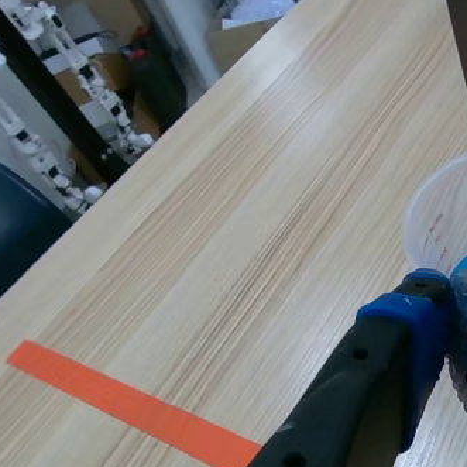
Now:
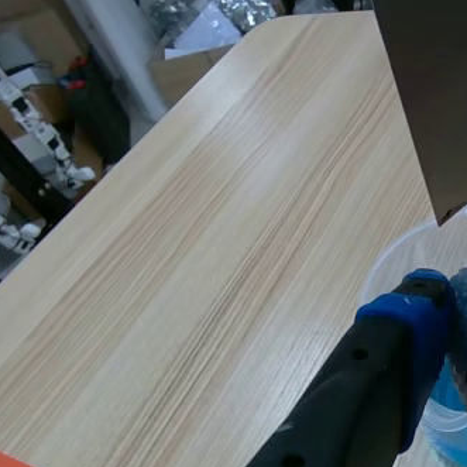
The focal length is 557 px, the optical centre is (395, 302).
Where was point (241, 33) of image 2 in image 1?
[296, 2]
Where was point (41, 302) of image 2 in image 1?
[113, 238]
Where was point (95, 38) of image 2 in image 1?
[156, 9]
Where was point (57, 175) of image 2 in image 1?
[118, 141]
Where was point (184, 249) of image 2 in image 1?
[242, 192]
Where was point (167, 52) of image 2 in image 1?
[224, 23]
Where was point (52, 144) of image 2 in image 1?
[115, 111]
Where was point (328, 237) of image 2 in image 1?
[376, 183]
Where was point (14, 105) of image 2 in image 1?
[81, 72]
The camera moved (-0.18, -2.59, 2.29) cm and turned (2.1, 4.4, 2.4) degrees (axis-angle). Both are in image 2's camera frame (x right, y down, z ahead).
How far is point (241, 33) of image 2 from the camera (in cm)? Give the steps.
Same point in image 1: (296, 2)
Lens distortion: small
Without the rotation = (296, 2) rotated by (-2.1, -4.4, -2.4) degrees = (241, 28)
Shift in y = 28 − 33 = -5 px, too small to triangulate
Depth by eye ≈ 209.8 cm
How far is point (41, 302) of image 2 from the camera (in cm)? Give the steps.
Same point in image 1: (113, 238)
Lens distortion: too large to triangulate
Depth by eye ≈ 39.8 cm
